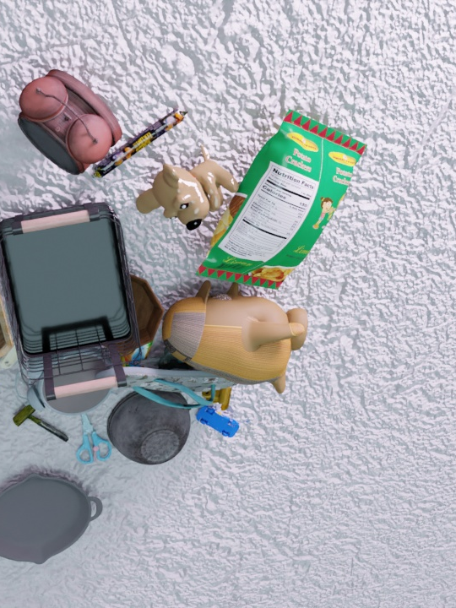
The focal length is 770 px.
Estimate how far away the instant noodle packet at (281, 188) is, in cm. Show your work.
Edges: (329, 127), (236, 282)
Real size across the line of sight ≈ 25.7 cm
Apparent size = √((329 − 236)² + (282 − 127)²) = 181 px
Depth = focal length × real size / apparent size = 770 × 25.7 / 181 = 109.3 cm
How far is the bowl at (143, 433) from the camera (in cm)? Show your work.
Edges: (108, 418), (185, 444)
Real size across the line of sight ≈ 13.4 cm
Apparent size = √((185 − 108)² + (444 − 418)²) = 81 px
Depth = focal length × real size / apparent size = 770 × 13.4 / 81 = 127.4 cm
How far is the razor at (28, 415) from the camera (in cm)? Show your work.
Edges: (21, 406), (65, 441)
Real size across the line of sight ≈ 9.0 cm
Apparent size = √((65 − 21)² + (441 − 406)²) = 56 px
Depth = focal length × real size / apparent size = 770 × 9.0 / 56 = 123.8 cm
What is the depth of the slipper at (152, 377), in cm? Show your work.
Edges: (124, 383), (230, 393)
Real size across the line of sight ≈ 16.6 cm
Apparent size = √((230 − 124)² + (393 − 383)²) = 106 px
Depth = focal length × real size / apparent size = 770 × 16.6 / 106 = 120.6 cm
